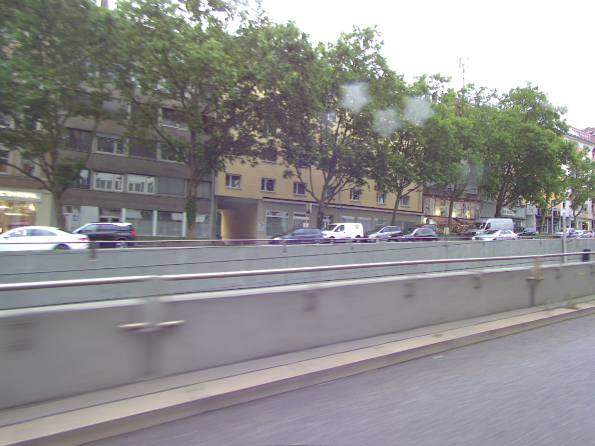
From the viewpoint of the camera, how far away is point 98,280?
36.1 feet

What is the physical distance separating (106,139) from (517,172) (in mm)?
50013

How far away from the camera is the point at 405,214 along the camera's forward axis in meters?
47.5

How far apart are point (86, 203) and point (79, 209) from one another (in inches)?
28.6

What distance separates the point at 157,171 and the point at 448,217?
3343 centimetres

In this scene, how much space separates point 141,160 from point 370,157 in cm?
2011

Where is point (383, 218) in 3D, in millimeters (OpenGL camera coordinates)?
(10842, 492, -46038)

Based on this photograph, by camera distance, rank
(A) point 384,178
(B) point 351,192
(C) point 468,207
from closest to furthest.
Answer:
(A) point 384,178 < (B) point 351,192 < (C) point 468,207

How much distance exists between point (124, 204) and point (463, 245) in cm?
2679

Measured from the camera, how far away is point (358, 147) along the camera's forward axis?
2952 cm

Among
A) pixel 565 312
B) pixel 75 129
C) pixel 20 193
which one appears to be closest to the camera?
pixel 565 312

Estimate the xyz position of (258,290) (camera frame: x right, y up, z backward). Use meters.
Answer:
(-1.48, -2.47, -13.87)

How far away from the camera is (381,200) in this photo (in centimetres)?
4548

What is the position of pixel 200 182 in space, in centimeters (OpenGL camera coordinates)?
(-924, 367, -3491)

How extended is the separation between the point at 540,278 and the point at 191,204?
2565 centimetres

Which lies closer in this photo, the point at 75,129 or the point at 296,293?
the point at 296,293

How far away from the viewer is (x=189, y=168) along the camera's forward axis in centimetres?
2854

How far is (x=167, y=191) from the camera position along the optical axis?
3354 cm

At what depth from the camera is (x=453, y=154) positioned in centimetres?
4028

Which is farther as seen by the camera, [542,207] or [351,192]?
[542,207]

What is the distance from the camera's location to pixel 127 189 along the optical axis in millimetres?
31907

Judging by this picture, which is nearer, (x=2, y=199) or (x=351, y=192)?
(x=2, y=199)

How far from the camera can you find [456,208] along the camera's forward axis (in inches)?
2061
